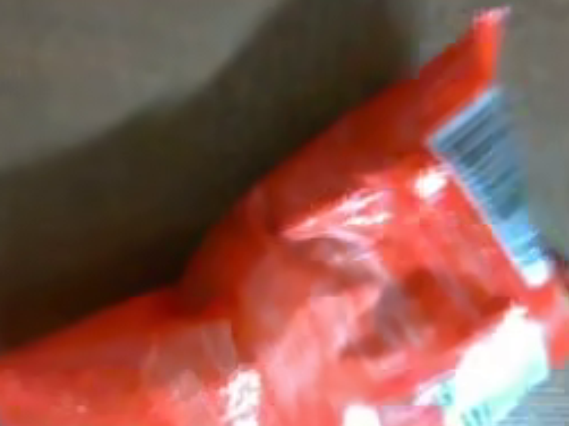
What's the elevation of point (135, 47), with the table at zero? 0.000 m
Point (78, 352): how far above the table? 0.022 m
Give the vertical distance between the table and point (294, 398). 0.035 m
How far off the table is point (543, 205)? 0.000 m
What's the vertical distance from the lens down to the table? 0.171 m
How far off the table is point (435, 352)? 0.036 m
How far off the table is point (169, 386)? 0.033 m
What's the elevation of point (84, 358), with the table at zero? 0.023 m
